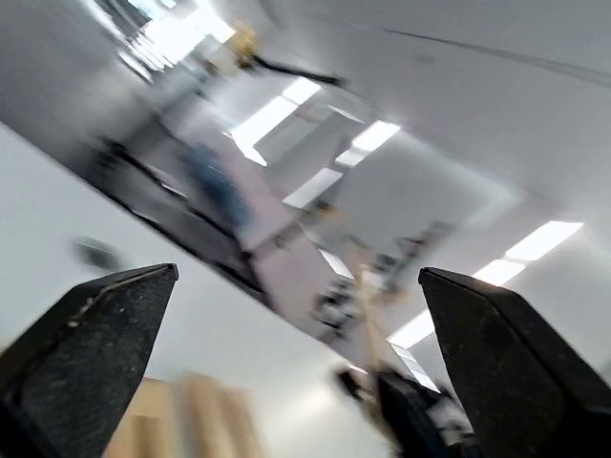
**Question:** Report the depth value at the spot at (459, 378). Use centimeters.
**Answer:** The spot at (459, 378) sits about 7.6 centimeters away.

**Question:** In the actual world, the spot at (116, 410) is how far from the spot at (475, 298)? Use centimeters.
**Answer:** The distance is about 8.9 centimeters.

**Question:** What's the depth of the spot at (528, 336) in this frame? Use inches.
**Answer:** Around 2.2 inches.

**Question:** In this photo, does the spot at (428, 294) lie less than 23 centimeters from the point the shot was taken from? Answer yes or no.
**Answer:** yes

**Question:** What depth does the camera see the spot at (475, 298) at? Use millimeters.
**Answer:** About 68 millimeters from the camera.

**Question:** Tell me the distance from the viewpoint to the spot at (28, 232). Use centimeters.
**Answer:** The camera is 24.7 centimeters from the spot at (28, 232).

